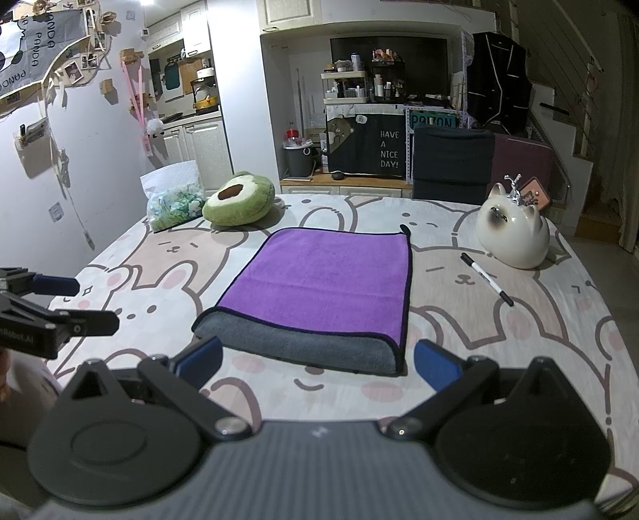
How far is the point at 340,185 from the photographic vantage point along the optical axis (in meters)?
2.304

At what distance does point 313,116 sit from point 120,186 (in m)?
1.951

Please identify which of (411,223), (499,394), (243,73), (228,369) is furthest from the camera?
(243,73)

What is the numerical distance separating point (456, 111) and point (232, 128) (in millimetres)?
1790

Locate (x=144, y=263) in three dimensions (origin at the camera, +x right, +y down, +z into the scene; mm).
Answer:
(-411, -20, 614)

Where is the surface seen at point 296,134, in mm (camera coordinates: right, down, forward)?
(-201, -1188, 2372)

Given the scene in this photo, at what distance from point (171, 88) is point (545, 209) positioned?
352.8cm

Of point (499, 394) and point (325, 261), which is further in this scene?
point (325, 261)

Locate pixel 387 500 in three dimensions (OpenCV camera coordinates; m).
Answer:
(0.011, 0.037, 0.037)

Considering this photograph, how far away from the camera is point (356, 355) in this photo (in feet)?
1.176

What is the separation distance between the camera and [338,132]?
2.153 m

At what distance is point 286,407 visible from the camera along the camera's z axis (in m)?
0.324

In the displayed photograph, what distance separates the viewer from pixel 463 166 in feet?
3.898

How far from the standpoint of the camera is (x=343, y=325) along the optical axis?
0.418 m

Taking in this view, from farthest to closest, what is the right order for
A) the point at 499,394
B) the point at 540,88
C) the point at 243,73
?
1. the point at 243,73
2. the point at 540,88
3. the point at 499,394

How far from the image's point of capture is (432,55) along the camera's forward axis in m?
1.797

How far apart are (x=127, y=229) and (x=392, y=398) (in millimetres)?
1247

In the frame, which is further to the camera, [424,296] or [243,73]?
[243,73]

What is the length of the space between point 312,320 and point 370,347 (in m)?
0.104

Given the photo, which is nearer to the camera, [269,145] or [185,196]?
[185,196]

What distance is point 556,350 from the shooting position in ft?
1.058

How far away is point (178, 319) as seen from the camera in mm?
459

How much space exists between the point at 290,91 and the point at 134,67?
168.9 centimetres
